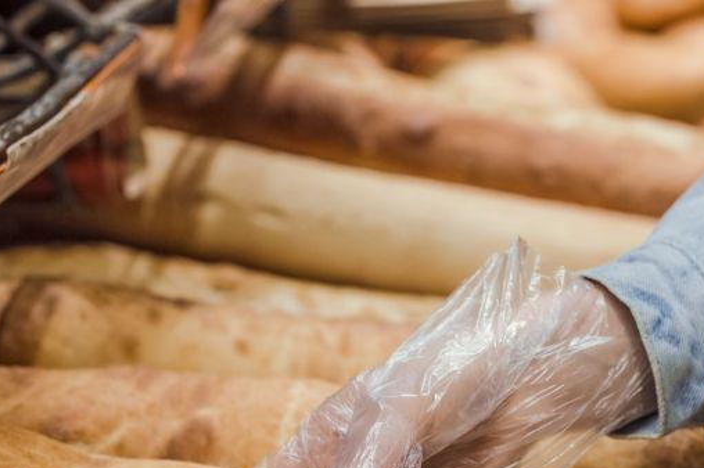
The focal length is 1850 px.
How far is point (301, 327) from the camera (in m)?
0.938
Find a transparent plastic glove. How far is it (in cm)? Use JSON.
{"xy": [476, 398], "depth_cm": 76.5}
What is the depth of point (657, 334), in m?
0.784
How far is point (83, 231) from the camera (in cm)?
111.1
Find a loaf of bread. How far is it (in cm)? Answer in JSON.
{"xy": [331, 218], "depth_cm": 110.4}
